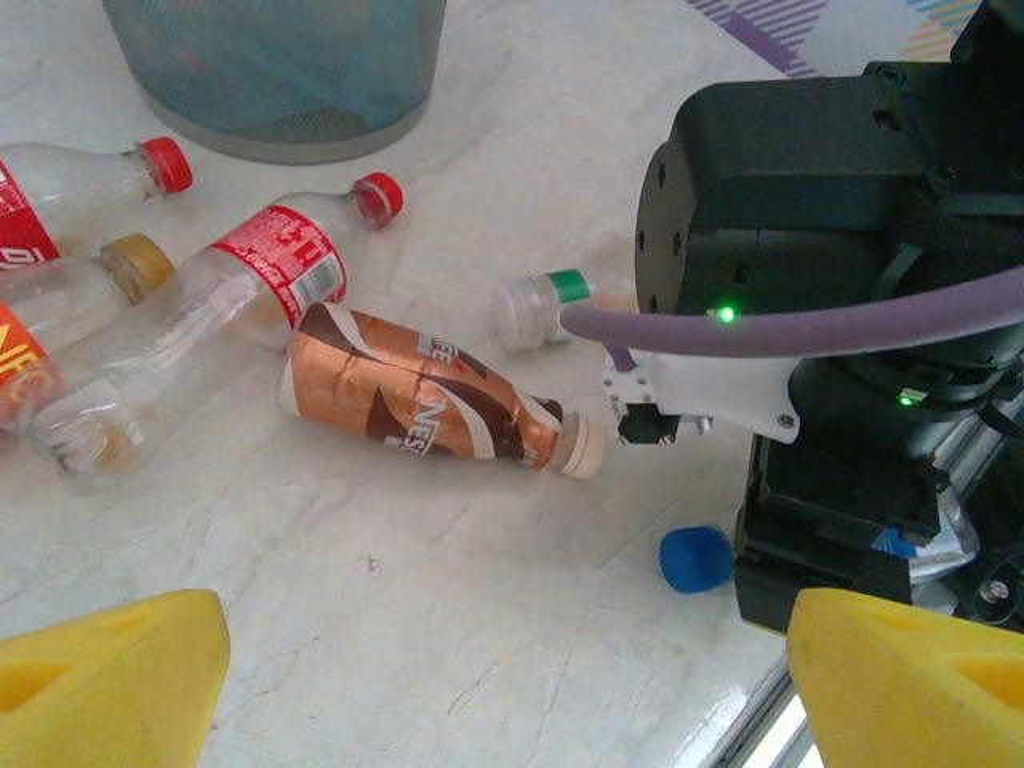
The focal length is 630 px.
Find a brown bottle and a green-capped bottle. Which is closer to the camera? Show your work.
Brown bottle: at (424, 408), depth ≈ 28.8 cm
Green-capped bottle: at (536, 308), depth ≈ 34.9 cm
Comparison: 28.8 < 34.9
Closer: brown bottle
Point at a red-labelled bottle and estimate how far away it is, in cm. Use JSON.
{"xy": [240, 304], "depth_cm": 30.3}
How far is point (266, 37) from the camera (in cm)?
34.6
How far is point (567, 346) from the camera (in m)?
0.389
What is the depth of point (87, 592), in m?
0.269
